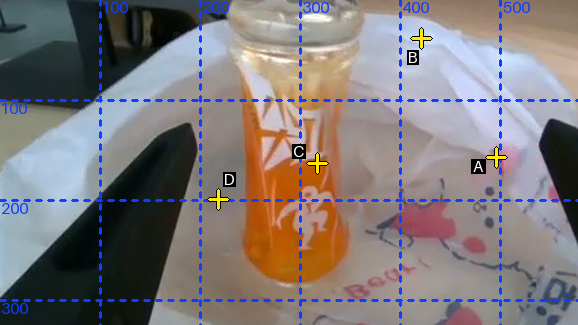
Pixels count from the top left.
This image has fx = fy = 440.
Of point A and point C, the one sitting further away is point A.
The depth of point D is 315 mm.
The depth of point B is 308 mm.
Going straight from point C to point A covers 155 mm.
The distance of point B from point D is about 184 mm.
